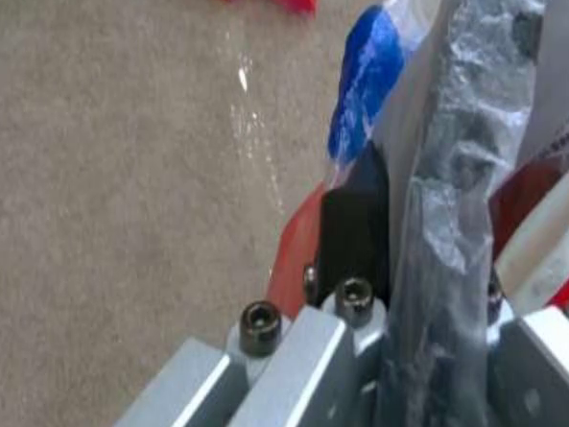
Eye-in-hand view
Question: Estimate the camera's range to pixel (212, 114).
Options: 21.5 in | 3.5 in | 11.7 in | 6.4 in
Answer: 21.5 in

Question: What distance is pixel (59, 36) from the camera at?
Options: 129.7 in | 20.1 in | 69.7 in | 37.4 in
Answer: 20.1 in

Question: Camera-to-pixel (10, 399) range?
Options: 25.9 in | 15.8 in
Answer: 15.8 in

